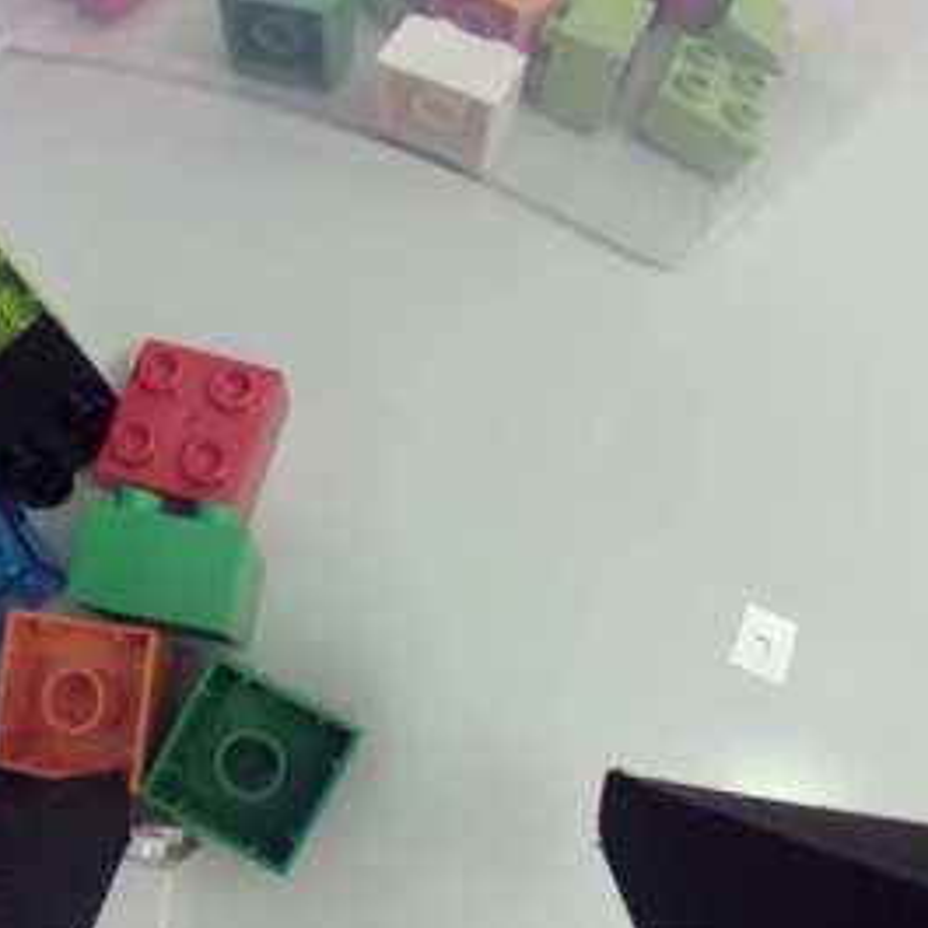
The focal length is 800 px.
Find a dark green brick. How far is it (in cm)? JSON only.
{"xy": [253, 758], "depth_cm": 14.9}
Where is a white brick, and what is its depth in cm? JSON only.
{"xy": [138, 915], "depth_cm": 13.0}
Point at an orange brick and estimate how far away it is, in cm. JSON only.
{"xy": [75, 691], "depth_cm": 15.0}
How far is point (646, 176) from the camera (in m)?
0.154
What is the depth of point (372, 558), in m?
0.172
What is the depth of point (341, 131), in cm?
19.0
